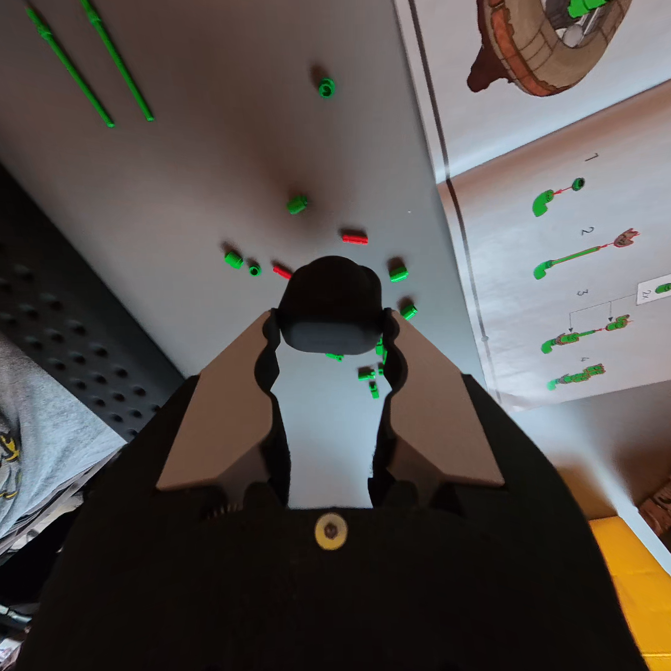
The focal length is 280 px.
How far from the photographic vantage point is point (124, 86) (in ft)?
0.475

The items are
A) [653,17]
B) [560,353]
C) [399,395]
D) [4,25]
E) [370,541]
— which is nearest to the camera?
[370,541]

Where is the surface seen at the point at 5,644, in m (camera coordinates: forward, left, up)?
(1.525, 1.787, -1.673)

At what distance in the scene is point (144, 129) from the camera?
15.4 cm

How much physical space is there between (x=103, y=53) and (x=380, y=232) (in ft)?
0.538

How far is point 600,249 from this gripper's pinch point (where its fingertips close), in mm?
160

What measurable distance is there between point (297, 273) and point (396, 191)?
0.078m

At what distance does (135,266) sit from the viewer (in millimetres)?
199

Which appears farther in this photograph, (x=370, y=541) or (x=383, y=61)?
(x=383, y=61)

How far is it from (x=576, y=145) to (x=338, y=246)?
0.419ft

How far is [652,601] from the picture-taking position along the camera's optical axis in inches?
9.56

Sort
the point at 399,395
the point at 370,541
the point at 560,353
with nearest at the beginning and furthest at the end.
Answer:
the point at 370,541 → the point at 399,395 → the point at 560,353

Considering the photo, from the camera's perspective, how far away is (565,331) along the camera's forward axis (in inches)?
7.66

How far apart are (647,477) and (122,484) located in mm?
410

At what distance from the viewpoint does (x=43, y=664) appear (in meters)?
0.040

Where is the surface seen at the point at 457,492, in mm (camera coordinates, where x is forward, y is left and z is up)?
(60, -26, -33)

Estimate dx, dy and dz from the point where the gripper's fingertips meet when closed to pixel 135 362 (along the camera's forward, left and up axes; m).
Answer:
(0.069, 0.156, -0.035)

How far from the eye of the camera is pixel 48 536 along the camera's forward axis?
1503 mm

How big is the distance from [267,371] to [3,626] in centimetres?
270.2

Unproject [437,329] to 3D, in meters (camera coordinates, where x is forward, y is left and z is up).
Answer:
(0.203, -0.074, 0.005)

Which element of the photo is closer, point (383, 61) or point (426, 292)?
point (383, 61)

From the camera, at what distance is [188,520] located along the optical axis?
0.055 m

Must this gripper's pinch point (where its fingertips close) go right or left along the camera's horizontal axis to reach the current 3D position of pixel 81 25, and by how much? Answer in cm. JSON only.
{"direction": "left", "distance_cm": 11.9}

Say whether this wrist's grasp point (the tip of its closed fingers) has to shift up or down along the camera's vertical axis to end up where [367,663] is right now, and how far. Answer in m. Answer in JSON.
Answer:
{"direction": "down", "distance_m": 0.056}

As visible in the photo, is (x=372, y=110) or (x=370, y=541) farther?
(x=372, y=110)

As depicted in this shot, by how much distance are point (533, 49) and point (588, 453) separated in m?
0.304

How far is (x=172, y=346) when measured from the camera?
0.770 feet
